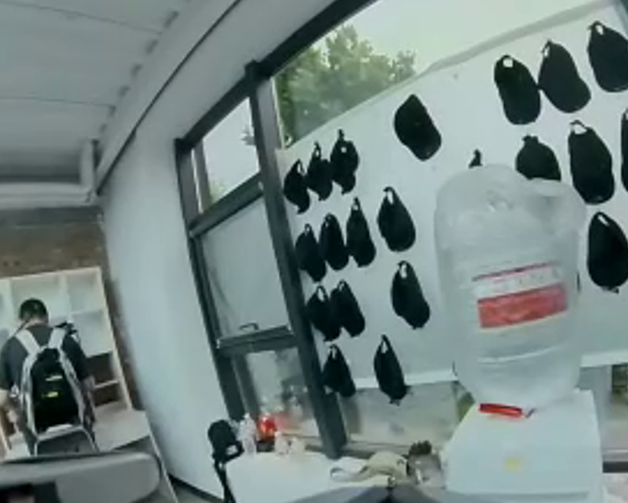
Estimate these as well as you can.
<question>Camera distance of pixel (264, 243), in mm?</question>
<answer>Its depth is about 1971 millimetres.</answer>
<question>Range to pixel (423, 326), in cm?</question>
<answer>It's about 134.8 centimetres away.</answer>
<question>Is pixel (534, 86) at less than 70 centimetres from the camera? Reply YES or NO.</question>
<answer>NO.</answer>
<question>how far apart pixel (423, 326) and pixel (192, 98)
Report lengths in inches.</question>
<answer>78.0 inches or so.</answer>
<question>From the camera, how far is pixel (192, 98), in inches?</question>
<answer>88.1 inches or so.</answer>
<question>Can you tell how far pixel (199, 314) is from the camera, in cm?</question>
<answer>Pixel (199, 314) sits about 242.1 centimetres away.</answer>
